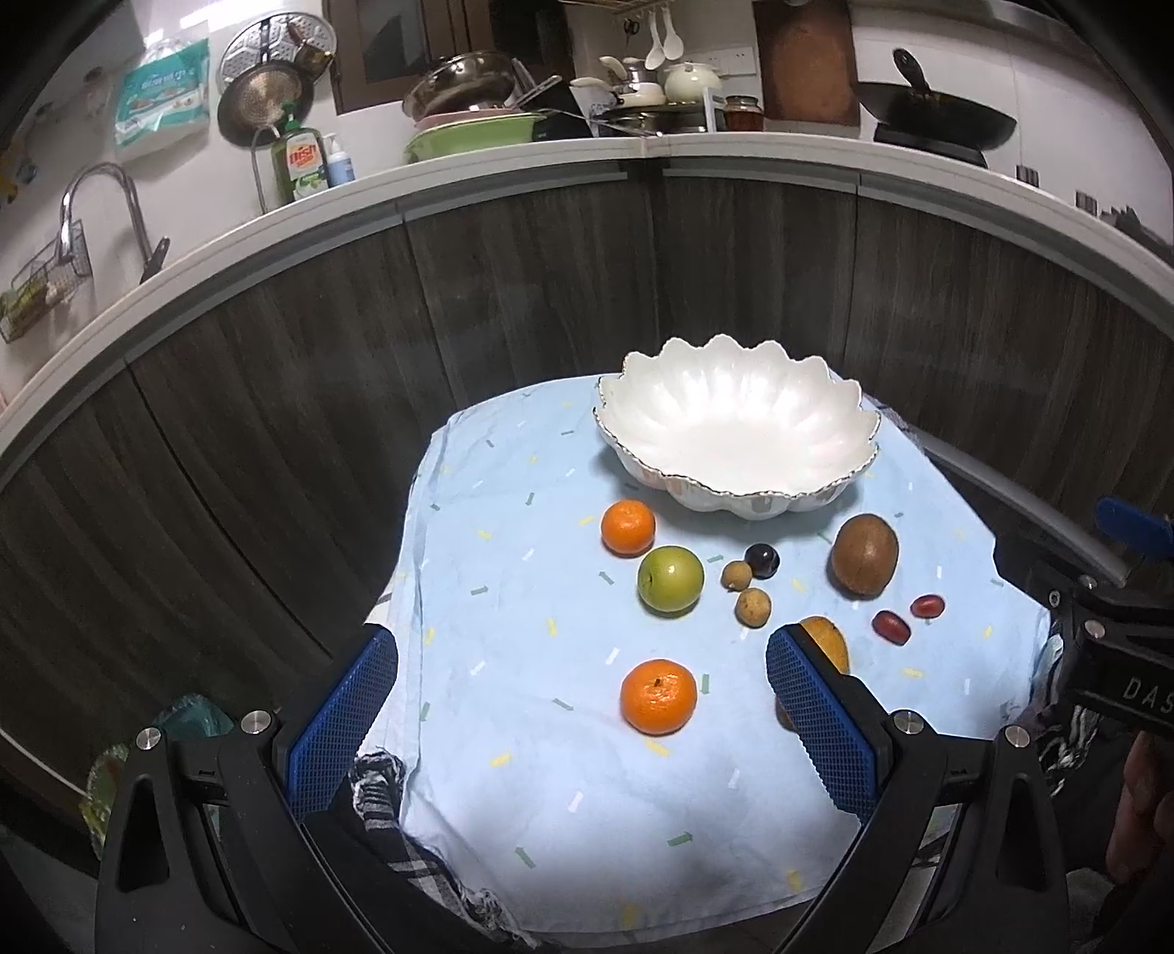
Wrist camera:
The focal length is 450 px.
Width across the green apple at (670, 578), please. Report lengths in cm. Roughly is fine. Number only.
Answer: 5
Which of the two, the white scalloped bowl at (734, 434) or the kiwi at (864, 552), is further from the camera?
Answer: white scalloped bowl
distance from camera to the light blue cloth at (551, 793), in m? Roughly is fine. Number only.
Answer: 0.23
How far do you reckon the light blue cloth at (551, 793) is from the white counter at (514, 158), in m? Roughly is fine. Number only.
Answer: 0.69
